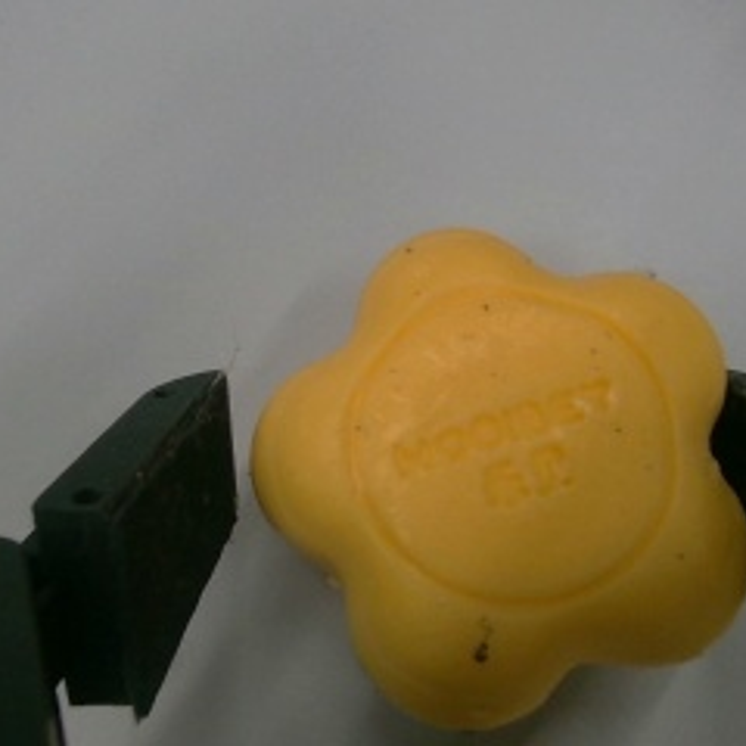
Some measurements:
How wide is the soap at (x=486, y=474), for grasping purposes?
0.059 m or so.
